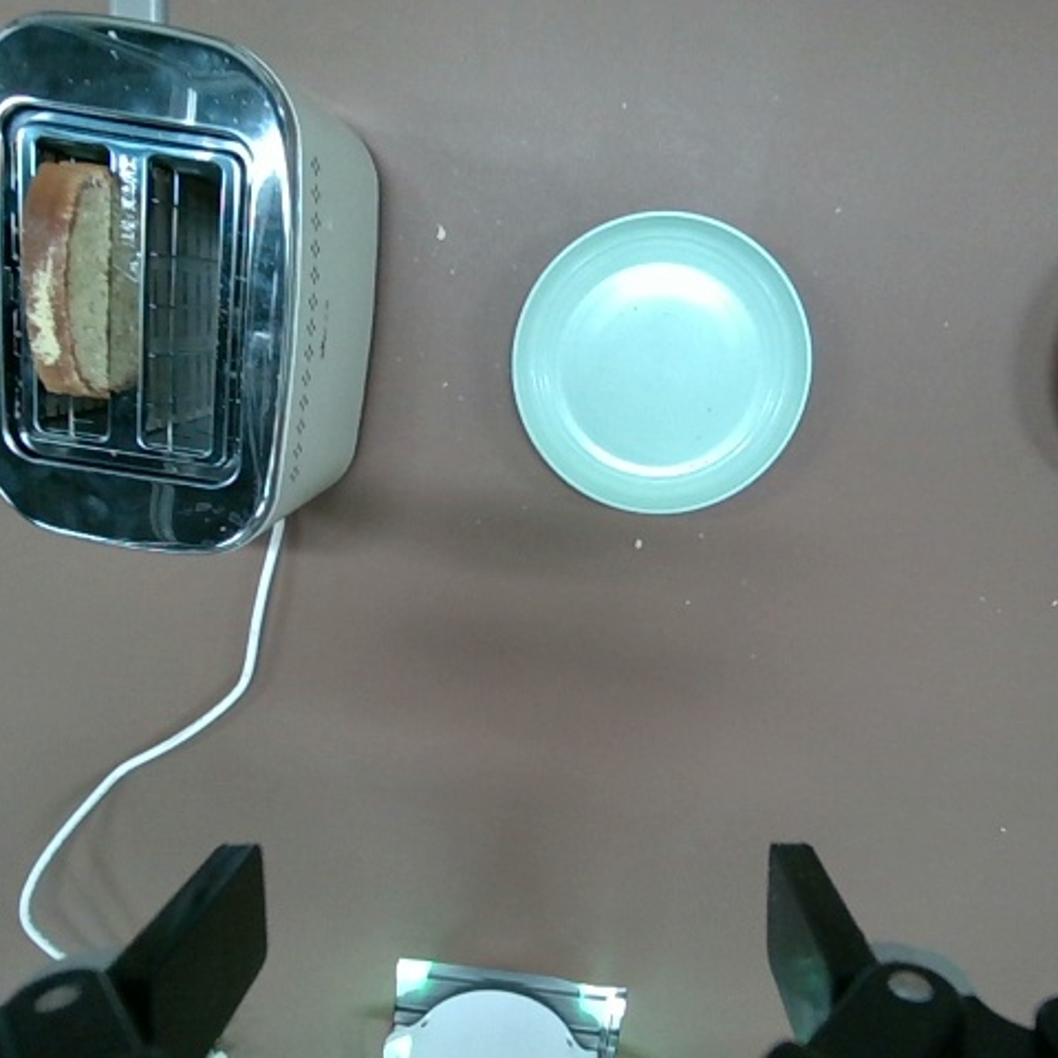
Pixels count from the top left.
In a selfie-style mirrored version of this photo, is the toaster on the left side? no
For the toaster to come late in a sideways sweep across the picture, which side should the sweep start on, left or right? right
